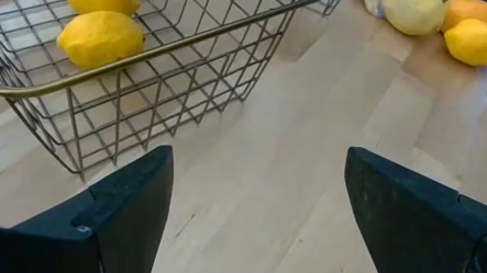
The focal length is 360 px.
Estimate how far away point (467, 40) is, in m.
0.408
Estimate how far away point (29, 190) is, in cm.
24.7
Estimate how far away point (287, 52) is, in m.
0.389
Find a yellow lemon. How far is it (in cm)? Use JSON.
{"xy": [475, 41], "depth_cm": 40.5}
